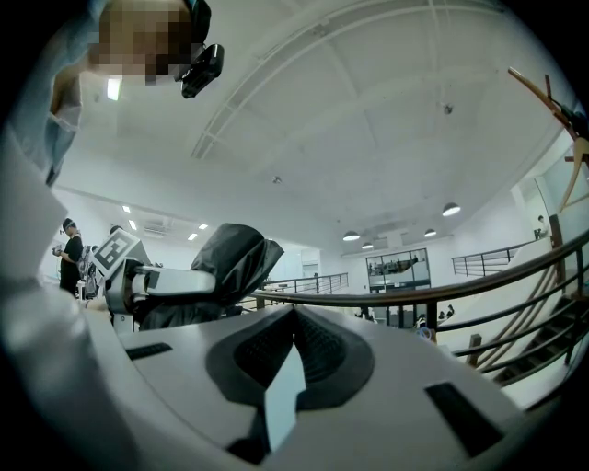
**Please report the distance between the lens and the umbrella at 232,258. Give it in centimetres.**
That's 16.7 centimetres.

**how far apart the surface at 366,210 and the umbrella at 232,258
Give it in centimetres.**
It comes to 561.6 centimetres.

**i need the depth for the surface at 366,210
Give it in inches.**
It's roughly 194.6 inches from the lens.

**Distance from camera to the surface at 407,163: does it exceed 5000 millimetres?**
nope

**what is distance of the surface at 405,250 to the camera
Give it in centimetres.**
Close to 559.3 centimetres.

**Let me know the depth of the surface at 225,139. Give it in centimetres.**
Its depth is about 217.6 centimetres.

